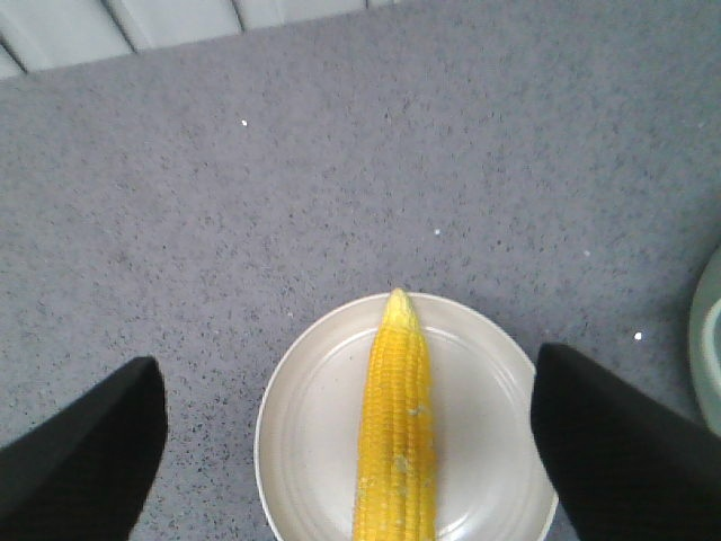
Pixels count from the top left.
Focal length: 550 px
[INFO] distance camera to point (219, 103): 54.1 cm
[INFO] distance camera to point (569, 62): 49.8 cm
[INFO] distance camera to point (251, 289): 44.9 cm
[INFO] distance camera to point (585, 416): 9.8 cm
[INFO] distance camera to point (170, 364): 43.3 cm
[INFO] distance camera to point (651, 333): 38.8 cm
